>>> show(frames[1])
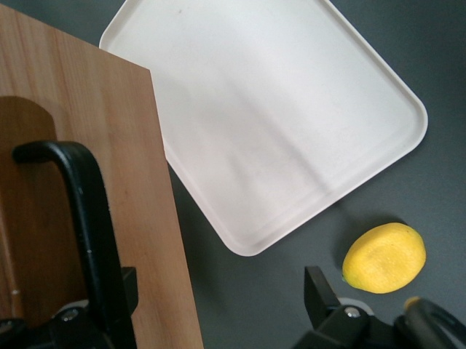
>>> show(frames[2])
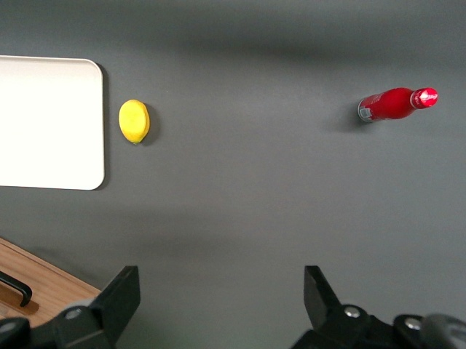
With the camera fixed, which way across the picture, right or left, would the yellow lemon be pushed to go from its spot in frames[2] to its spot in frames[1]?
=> Right.
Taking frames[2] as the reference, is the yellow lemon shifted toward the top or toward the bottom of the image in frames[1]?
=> Toward the bottom.
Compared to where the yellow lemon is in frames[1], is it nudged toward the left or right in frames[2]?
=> Left.
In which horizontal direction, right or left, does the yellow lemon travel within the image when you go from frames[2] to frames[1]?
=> Right.
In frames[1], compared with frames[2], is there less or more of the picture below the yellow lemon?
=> Less.
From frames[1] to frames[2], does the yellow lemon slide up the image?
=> Yes.
